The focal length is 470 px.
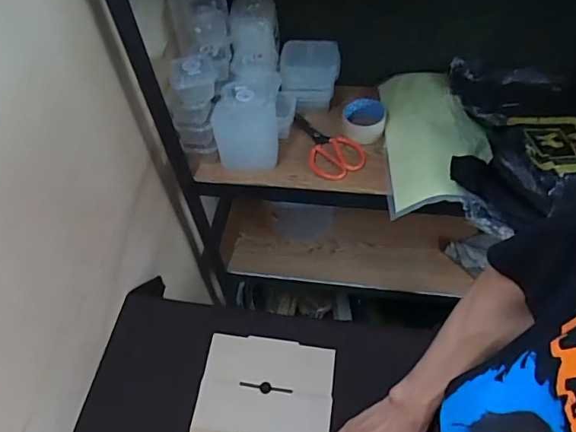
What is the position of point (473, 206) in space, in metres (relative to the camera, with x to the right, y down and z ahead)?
(0.296, -0.016, 0.767)

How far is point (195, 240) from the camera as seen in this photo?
119.1 cm

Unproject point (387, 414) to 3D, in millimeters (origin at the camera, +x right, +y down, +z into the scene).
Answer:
(124, 248, 600)

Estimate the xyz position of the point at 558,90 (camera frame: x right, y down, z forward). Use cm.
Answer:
(52.6, -24.5, 93.6)

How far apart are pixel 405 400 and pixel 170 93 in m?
0.573

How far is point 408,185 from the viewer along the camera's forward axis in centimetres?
88.6

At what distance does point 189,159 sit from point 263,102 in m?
0.191

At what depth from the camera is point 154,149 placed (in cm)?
89.6

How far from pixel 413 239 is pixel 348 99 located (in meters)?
0.393

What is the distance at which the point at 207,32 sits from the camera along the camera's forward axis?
0.863 m

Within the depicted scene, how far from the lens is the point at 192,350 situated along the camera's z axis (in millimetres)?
759

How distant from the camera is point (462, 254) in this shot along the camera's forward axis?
46.62 inches

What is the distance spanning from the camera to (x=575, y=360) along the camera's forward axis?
1.021 feet

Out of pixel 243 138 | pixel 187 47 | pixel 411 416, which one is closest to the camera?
pixel 411 416

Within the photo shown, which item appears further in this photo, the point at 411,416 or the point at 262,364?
the point at 262,364

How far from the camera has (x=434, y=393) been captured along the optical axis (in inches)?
23.04

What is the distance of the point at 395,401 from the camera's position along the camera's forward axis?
1.977 feet

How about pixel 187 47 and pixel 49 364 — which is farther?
pixel 187 47

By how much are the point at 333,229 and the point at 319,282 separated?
0.470ft

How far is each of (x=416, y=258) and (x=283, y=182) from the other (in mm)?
454

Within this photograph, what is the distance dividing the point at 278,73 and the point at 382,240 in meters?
0.514

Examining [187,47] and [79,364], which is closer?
[79,364]

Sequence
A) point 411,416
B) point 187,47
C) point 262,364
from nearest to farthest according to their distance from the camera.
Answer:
point 411,416, point 262,364, point 187,47
